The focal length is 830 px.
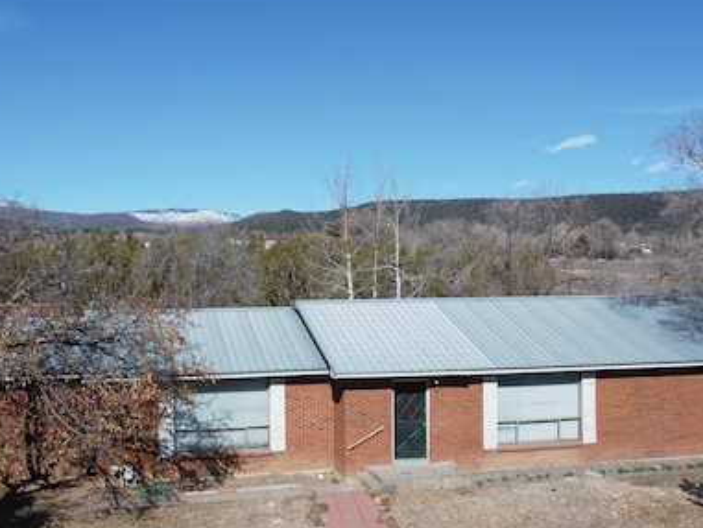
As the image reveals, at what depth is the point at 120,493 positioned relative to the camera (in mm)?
16408

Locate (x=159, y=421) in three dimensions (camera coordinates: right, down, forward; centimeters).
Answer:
(-402, 330, 1726)

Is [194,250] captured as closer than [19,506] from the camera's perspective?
No

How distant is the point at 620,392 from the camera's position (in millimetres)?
19661

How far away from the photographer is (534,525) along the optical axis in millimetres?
15053

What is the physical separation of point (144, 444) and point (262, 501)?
2984mm

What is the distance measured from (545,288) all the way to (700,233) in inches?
775

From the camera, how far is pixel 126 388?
1366cm

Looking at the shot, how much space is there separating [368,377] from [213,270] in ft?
79.9

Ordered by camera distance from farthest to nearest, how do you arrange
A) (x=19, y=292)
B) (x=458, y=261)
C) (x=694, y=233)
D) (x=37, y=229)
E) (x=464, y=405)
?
(x=458, y=261)
(x=37, y=229)
(x=694, y=233)
(x=464, y=405)
(x=19, y=292)

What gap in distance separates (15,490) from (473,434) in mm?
9819

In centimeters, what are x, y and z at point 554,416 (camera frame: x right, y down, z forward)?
(471, 354, 1948)

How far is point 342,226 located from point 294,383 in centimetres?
2196

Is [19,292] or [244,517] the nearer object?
[19,292]

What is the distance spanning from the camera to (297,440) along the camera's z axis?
1836 cm

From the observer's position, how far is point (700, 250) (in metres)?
21.1

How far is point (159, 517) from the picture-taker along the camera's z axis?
15.4m

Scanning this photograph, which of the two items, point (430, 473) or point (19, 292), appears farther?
point (430, 473)

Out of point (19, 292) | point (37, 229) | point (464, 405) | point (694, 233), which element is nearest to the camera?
point (19, 292)

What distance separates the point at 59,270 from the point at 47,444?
3.91 m

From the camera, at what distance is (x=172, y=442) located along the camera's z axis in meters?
17.7

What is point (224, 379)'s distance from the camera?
58.6ft

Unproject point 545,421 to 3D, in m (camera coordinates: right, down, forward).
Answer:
(4.49, 3.66, 19.44)
